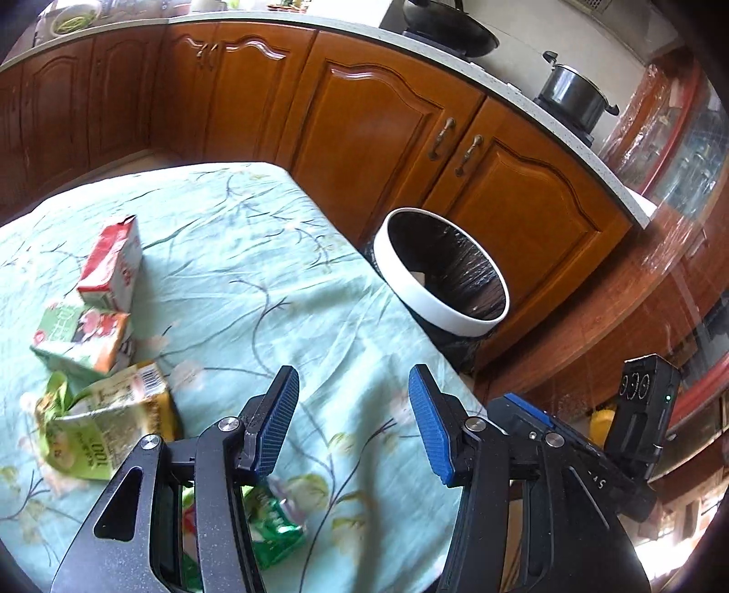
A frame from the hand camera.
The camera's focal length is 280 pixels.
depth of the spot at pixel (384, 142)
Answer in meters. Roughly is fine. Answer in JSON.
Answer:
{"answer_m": 0.59}
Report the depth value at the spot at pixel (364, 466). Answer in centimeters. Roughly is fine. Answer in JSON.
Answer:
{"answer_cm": 17}
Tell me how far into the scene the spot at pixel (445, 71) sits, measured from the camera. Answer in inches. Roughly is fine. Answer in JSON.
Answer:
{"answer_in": 17}
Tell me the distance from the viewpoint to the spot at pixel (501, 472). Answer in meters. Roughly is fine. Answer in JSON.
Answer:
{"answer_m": 0.05}
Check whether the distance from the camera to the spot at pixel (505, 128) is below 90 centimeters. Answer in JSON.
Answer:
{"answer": true}
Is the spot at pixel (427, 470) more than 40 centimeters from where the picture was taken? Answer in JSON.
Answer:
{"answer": false}
